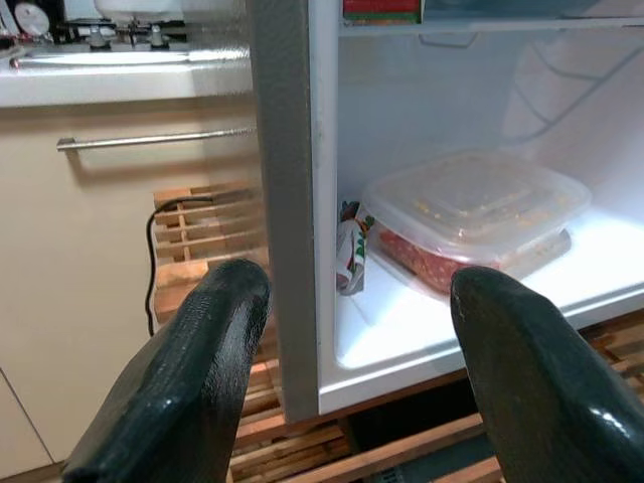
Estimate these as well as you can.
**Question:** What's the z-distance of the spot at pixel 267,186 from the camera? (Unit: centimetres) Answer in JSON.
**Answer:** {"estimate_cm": 18.0}

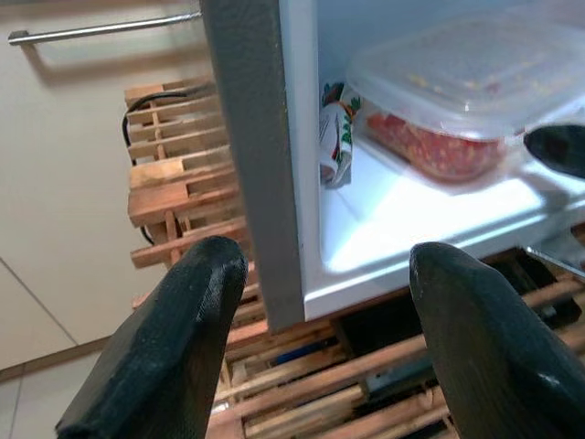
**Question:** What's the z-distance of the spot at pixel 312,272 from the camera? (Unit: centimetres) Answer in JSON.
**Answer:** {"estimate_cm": 19.8}

